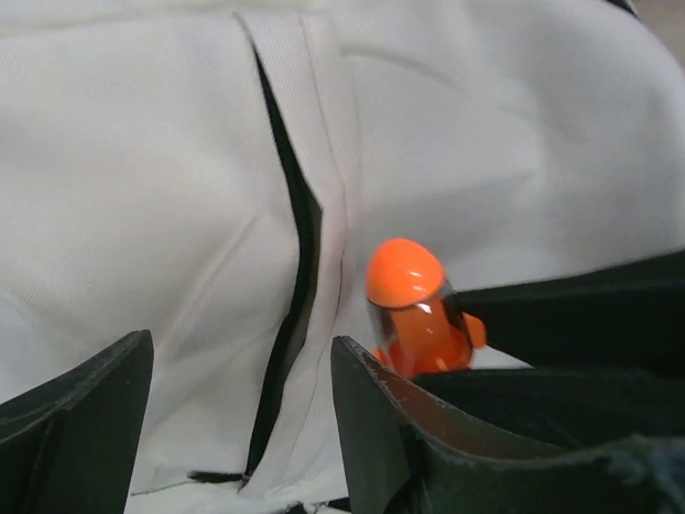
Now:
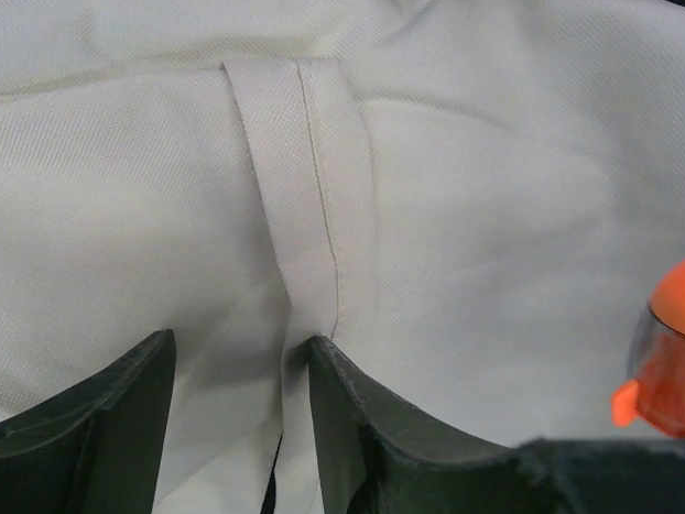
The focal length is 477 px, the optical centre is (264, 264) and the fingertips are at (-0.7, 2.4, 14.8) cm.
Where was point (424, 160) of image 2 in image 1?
[395, 111]
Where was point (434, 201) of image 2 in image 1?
[403, 148]
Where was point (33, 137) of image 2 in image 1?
[60, 65]
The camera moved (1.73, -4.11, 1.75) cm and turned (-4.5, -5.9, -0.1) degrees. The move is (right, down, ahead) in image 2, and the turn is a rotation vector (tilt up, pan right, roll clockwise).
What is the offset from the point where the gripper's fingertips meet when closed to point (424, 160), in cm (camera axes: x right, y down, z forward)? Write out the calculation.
Match in image 1: (395, 111)
Lens distortion: small
With the camera's turn undone = (395, 111) rotated by (4.5, 5.9, 0.1) degrees = (455, 62)
Shift in y = 62 - 160 = -98 px
Pixels from centre = 62 - 264 = -202 px
Depth = (focal length * move down - pixels from centre * move ahead) / shift = (477 * (-4.11) - (-202) * 1.75) / (-98) = (-1960.47 - (-353.5)) / (-98) = -1606.97 / (-98) = 16.4 cm
Right of the camera = (x - centre x) * depth / focal length = (424 - 264) * 16.4 / 477 = 5.5 cm
Down from the camera = (y - centre y) * depth / focal length = (160 - 264) * 16.4 / 477 = -3.6 cm
From the fingertips = (right, down, depth) - fingertips = (5.5, -3.6, 16.4) - (-0.7, 2.4, 14.8) = (6.2, -6.0, 1.6) cm
Between the fingers? no
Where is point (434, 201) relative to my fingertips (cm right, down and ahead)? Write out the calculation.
Match in image 1: (403, 148)
Lens distortion: small
With the camera's turn undone = (403, 148) rotated by (4.5, 5.9, 0.1) degrees = (462, 103)
Shift in y = 103 - 201 = -98 px
Pixels from centre = 103 - 264 = -161 px
Depth = (focal length * move down - pixels from centre * move ahead) / shift = (477 * (-4.11) - (-161) * 1.75) / (-98) = (-1960.47 - (-281.75)) / (-98) = -1678.72 / (-98) = 17.1 cm
Right of the camera = (x - centre x) * depth / focal length = (434 - 264) * 17.1 / 477 = 6.1 cm
Down from the camera = (y - centre y) * depth / focal length = (201 - 264) * 17.1 / 477 = -2.3 cm
From the fingertips = (right, down, depth) - fingertips = (6.1, -2.3, 17.1) - (-0.7, 2.4, 14.8) = (6.8, -4.7, 2.3) cm
Between the fingers? no
